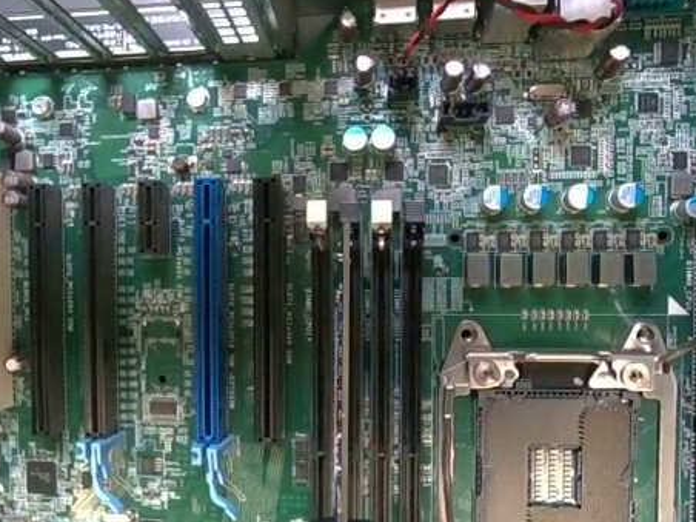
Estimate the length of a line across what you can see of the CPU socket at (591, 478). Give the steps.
True size ≈ 7.8 cm
Opposite edges: (437, 475), (676, 481)
Size in the image = √((676 - 437)² + (481 - 475)²) = 239 px
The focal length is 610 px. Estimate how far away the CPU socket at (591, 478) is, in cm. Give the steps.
Distance = focal length × true size / size in the image = 610 × 7.8 / 239 = 19.9 cm
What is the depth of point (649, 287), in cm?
19.7
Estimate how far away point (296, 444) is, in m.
0.21
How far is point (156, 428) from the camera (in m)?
0.22
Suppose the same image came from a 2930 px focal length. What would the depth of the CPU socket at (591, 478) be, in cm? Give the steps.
Distance = focal length × true size / size in the image = 2930 × 7.8 / 239 = 95.6 cm
